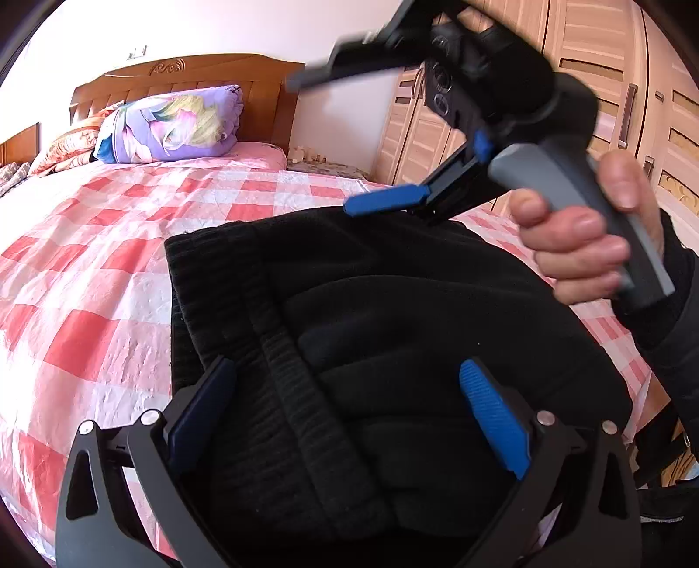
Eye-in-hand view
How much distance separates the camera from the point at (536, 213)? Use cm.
9.4 cm
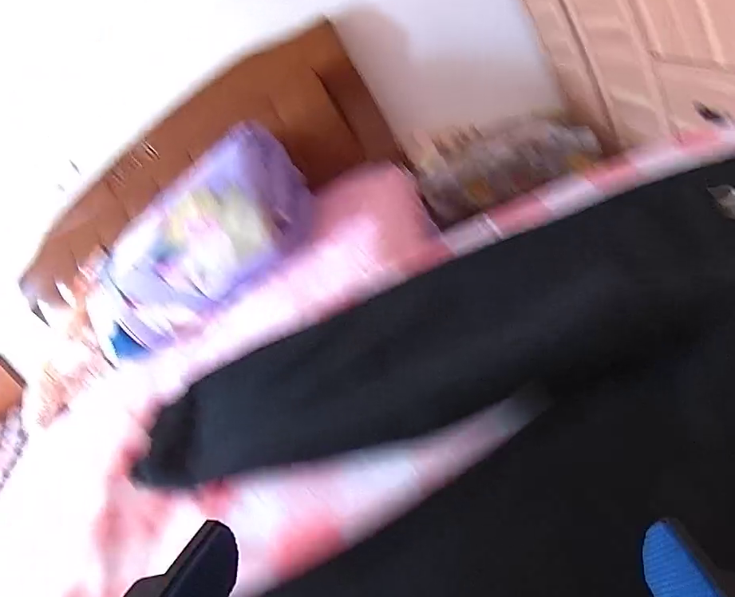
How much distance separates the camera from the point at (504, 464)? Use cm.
26.3 cm
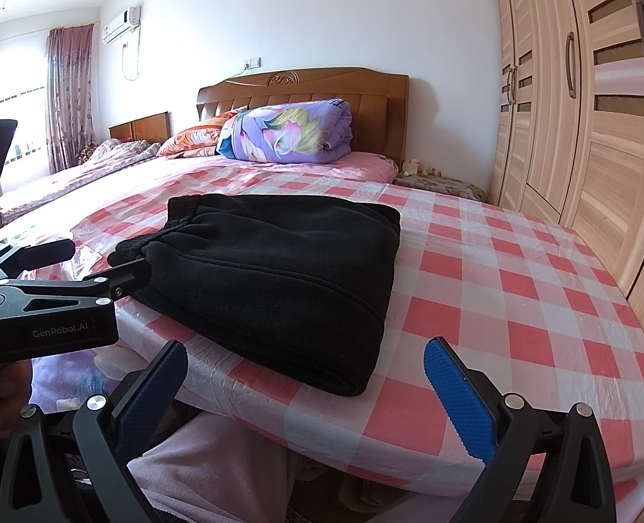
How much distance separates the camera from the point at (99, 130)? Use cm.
294.2 cm
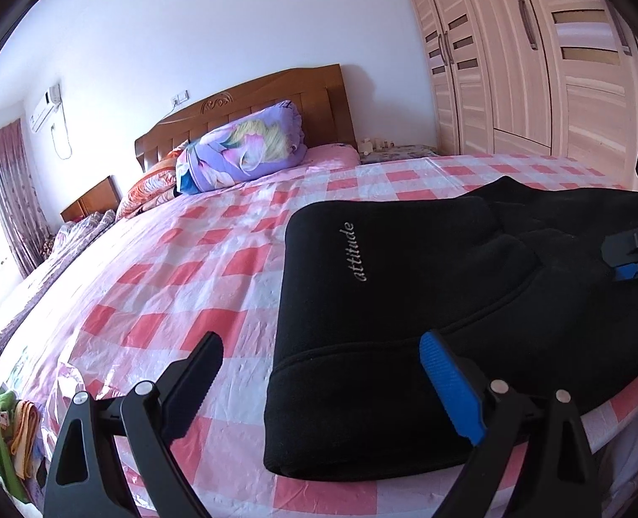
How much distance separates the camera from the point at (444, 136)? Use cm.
144.2 cm
